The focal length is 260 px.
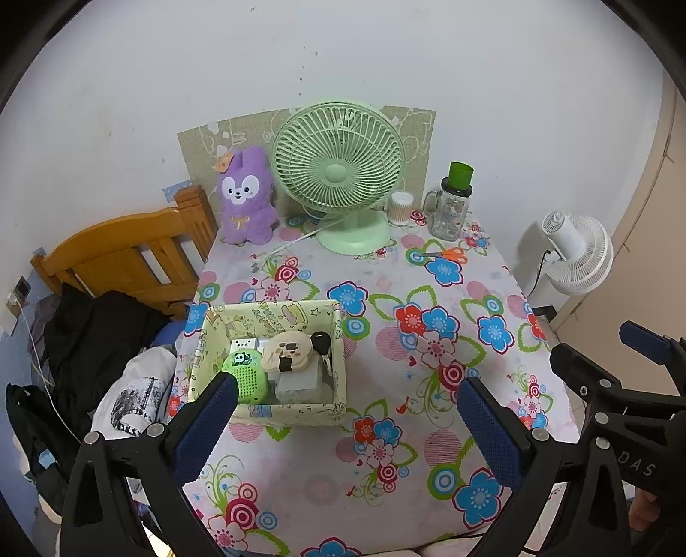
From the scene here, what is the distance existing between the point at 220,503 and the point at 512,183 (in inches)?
39.36

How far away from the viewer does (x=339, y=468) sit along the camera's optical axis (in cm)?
30.5

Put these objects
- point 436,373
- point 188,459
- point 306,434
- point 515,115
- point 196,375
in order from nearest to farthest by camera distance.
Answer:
point 188,459
point 196,375
point 306,434
point 436,373
point 515,115

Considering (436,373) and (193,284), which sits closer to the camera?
(436,373)

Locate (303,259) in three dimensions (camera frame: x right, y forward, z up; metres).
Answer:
(-0.089, 0.555, 0.086)

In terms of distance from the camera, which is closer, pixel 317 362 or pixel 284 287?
pixel 317 362

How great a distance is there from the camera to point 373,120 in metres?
0.313

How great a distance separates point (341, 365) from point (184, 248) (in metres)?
0.648

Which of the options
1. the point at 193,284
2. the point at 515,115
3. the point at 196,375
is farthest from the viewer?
the point at 193,284

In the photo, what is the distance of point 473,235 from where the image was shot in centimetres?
61.0

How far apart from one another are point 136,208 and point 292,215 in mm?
473

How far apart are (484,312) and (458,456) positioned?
27.7 centimetres

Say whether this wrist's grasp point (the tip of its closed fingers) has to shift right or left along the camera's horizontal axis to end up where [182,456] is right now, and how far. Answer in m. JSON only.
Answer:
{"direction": "left", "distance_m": 0.050}

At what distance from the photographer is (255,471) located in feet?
0.973

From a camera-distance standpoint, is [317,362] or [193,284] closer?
[317,362]

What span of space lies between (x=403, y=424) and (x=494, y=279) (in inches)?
14.86

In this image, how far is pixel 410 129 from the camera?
0.504m

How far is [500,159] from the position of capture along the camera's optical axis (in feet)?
1.837

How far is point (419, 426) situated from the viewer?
0.339 metres

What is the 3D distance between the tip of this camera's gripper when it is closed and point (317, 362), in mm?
231

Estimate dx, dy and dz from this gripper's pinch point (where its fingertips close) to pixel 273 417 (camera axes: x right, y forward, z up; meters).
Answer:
(-0.080, 0.137, -0.098)

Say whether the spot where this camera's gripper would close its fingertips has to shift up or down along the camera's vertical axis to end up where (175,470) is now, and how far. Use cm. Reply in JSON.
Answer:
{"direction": "down", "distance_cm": 1.7}

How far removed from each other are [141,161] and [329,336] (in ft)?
2.095

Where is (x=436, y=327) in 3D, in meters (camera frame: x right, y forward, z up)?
(0.160, 0.444, -0.050)

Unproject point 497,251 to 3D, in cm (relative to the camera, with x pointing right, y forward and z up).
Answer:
(38.0, 57.4, 11.9)

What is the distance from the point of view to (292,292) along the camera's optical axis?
49.7 cm

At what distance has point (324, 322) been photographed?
387 millimetres
